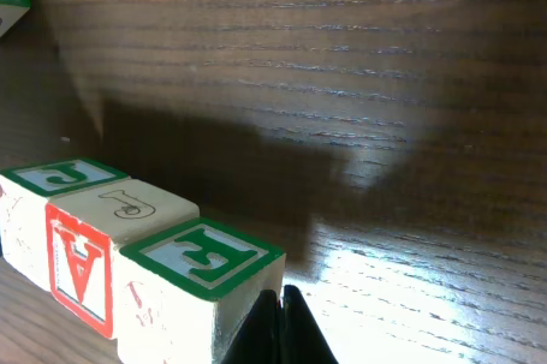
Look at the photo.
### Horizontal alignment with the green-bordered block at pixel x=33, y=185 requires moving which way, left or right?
From what I can see, left.

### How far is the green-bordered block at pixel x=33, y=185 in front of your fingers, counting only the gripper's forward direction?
Still 2.9 centimeters.

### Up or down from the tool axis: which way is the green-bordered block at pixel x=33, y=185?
Go up.

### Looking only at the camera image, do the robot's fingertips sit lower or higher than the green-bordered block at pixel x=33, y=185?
The robot's fingertips are lower in the camera image.

